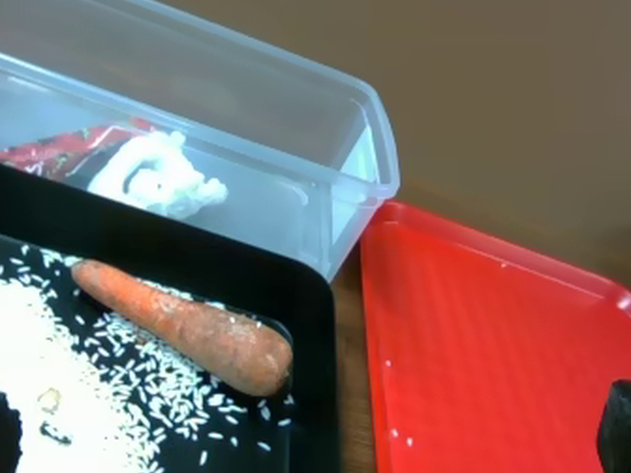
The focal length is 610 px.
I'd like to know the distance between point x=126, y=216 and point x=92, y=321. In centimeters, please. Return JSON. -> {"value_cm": 6.3}
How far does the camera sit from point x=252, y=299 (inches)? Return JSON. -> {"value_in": 14.6}
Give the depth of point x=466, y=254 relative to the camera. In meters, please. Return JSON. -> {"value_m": 0.541}
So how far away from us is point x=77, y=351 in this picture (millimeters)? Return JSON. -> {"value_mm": 301}
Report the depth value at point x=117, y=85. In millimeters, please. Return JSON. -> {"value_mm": 484}
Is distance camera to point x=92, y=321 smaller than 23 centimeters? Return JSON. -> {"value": false}
